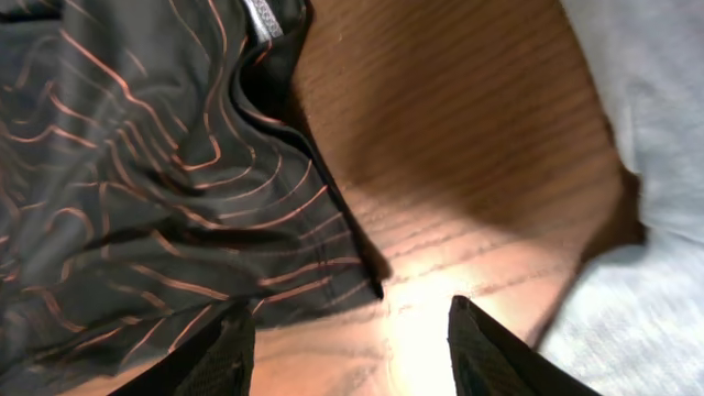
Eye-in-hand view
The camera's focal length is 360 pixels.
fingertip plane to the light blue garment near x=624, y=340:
1.2 centimetres
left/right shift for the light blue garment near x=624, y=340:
8.8 centimetres right
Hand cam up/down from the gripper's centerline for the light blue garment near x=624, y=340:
Down
